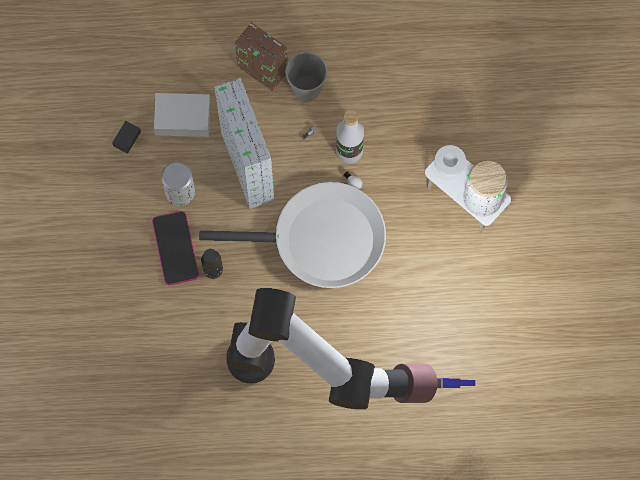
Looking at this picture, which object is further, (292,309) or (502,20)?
(502,20)

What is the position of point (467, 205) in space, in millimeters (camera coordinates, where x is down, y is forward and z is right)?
(-74, 4359, 316)

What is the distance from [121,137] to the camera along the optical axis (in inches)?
177.46

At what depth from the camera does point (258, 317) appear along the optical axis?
12.853 feet

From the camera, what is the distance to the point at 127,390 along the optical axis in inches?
172.38

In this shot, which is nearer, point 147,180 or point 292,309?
point 292,309

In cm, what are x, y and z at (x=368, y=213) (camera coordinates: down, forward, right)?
(-5.8, 446.9, 10.7)

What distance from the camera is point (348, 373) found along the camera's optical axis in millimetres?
4006

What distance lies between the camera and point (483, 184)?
4.242 metres

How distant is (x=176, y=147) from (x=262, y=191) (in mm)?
255

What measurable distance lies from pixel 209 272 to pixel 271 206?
218mm

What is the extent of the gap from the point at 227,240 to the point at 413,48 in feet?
2.049

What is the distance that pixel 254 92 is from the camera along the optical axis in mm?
4563

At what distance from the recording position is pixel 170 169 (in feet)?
14.388

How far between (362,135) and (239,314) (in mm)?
472

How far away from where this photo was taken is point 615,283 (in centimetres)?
444.3

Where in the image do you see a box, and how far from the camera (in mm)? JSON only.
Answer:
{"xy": [245, 143], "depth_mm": 4213}
